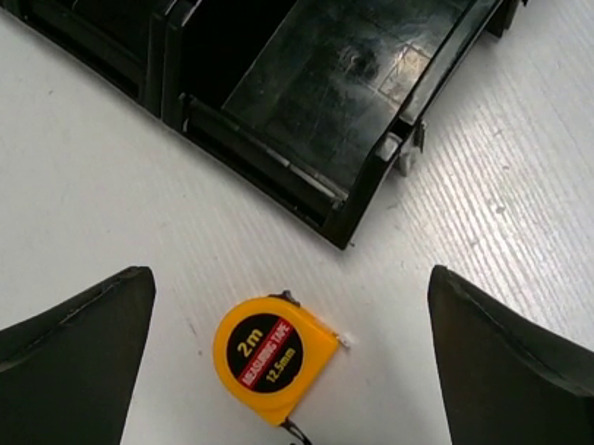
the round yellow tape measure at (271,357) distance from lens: 28.7 centimetres.
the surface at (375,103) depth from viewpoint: 31.2 centimetres.
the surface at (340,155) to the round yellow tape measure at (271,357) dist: 11.3 centimetres.
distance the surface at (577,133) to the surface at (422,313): 12.3 centimetres.
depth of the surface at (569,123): 29.2 centimetres.
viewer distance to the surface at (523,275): 28.8 centimetres.
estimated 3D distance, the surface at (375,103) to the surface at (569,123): 10.2 centimetres.
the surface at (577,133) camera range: 29.1 centimetres.
